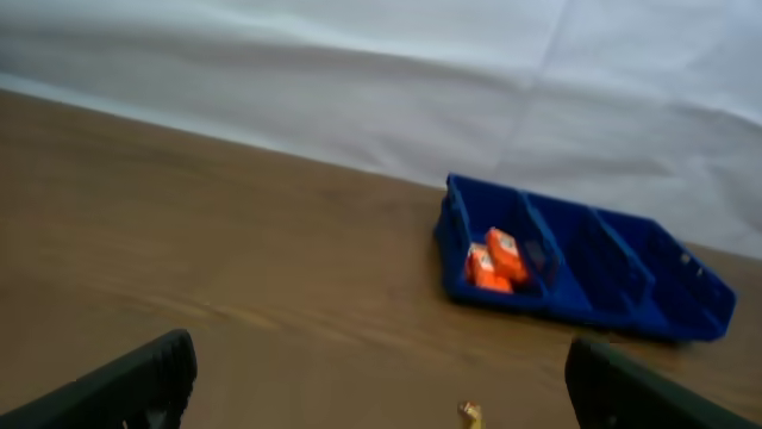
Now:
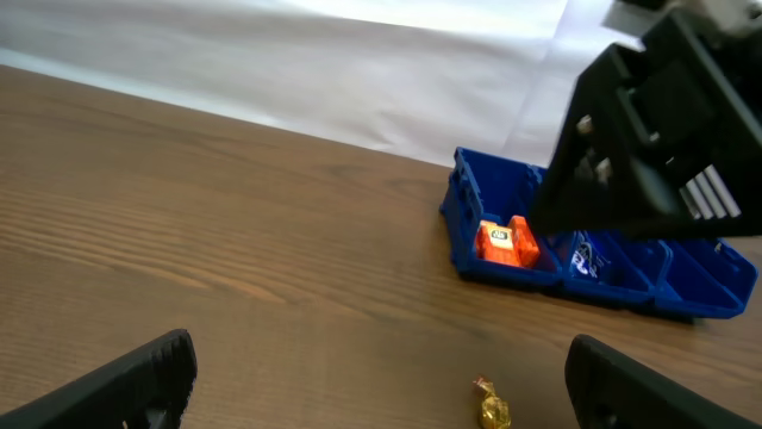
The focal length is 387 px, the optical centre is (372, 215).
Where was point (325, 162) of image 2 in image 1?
[321, 186]
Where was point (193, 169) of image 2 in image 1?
[192, 195]
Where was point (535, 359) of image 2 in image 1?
[521, 383]
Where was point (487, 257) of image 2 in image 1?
[477, 283]
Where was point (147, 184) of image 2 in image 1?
[147, 210]
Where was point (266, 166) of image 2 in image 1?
[263, 190]
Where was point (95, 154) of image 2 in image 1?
[97, 180]
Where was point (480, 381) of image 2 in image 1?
[467, 406]
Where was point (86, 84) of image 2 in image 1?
[87, 108]
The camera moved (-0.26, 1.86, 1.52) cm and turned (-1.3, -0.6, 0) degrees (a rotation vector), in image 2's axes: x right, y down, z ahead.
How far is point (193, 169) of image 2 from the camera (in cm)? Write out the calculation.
Same point in image 1: (192, 195)
Lens distortion: small
Without the rotation = (192, 195) rotated by (1.3, 0.6, 0) degrees = (197, 186)
Parallax in y = 186 - 169 = 17 px
Pixels from centre = 186 - 215 = -29 px
Depth = (focal length * move down - pixels from centre * move ahead) / parallax = (387 * 1.86 - (-29) * 1.52) / 17 = (719.82 - (-44.08)) / 17 = 763.9 / 17 = 44.9 cm
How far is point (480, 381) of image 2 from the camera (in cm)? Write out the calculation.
Same point in image 1: (467, 406)
Lens distortion: small
Without the rotation = (467, 406) rotated by (1.3, 0.6, 0) degrees = (470, 396)
Parallax in y = 396 - 381 = 15 px
Pixels from centre = 396 - 215 = 181 px
Depth = (focal length * move down - pixels from centre * move ahead) / parallax = (387 * 1.86 - 181 * 1.52) / 15 = (719.82 - 275.12) / 15 = 444.7 / 15 = 29.6 cm
